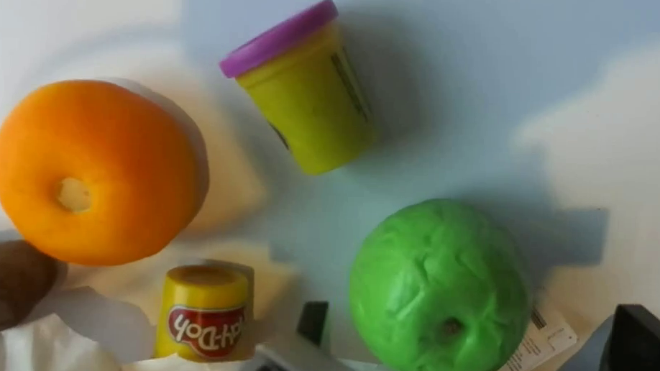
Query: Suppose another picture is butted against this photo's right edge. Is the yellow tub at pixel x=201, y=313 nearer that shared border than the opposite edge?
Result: No.
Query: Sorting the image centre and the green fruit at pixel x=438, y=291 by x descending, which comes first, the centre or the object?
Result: The object.
